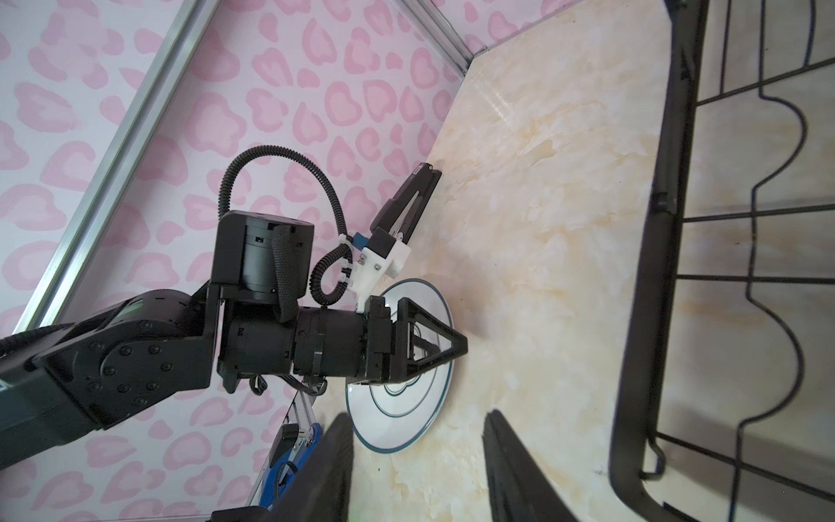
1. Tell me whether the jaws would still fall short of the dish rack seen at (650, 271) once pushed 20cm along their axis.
No.
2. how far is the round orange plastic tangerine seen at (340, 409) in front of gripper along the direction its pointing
I don't see any round orange plastic tangerine in this image.
